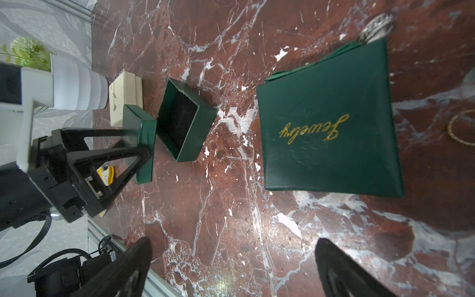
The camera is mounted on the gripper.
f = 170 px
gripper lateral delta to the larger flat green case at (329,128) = 0.06 m to the right
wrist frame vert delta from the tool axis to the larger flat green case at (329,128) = 0.05 m up
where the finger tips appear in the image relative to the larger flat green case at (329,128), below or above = below
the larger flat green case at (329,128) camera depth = 0.11 m
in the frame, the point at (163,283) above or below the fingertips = below
